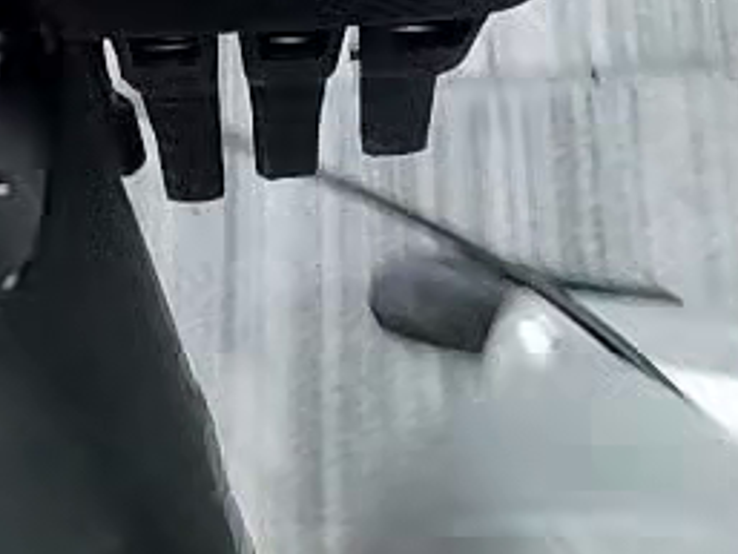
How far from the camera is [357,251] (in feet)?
2.11

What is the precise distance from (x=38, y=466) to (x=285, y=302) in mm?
571

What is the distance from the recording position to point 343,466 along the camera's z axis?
0.61 metres

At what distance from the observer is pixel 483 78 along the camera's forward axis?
0.68 m

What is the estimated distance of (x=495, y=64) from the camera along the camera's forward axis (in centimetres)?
68.3

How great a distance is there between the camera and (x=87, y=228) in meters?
0.06

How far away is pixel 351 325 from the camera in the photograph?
62.9 centimetres

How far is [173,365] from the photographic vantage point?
3.11 inches

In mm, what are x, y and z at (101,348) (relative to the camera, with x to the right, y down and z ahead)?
(-21, 6, 66)

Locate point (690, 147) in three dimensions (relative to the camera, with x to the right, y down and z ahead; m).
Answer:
(0.217, -0.092, 0.674)

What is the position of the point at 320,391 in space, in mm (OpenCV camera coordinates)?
(-37, 80, 619)

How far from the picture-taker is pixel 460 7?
0.249 feet

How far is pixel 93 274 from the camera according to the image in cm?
6.5
